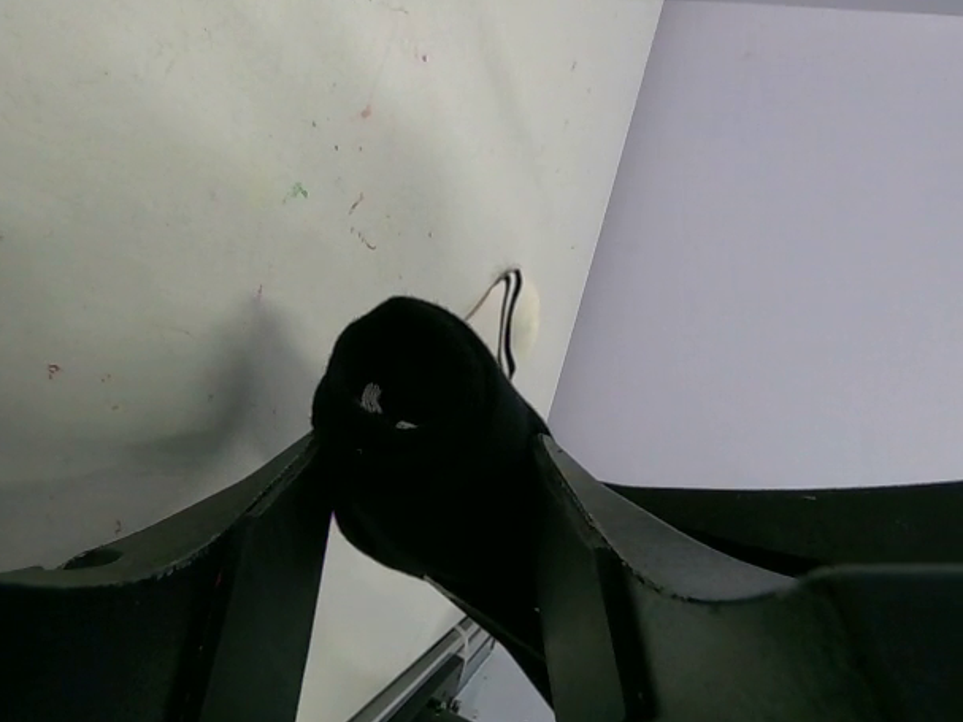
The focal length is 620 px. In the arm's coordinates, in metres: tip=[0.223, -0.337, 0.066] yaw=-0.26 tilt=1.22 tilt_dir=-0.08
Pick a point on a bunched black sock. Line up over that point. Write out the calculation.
Bunched black sock: at (424, 407)
Spot straight below the gripper: (428, 444)
Error right in the picture ≈ -0.006 m
Error up in the picture ≈ 0.019 m
Picture right, in the arm's axes = (cos(yaw), sin(yaw)) = (cos(-0.26), sin(-0.26)) = (0.966, -0.257)
Picture up, in the arm's axes = (-sin(yaw), cos(yaw)) = (0.257, 0.966)
Move = error right × picture right + error up × picture up = -0.006 × (0.966, -0.257) + 0.019 × (0.257, 0.966) = (-0.001, 0.020) m
Goal = tip + move = (0.223, -0.337) + (-0.001, 0.020) = (0.222, -0.317) m
Distance to move = √((-0.001)² + 0.020²) = 0.02002 m
Lined up to begin with (within 0.02 m)? 0.02002 ≥ 0.02, so no
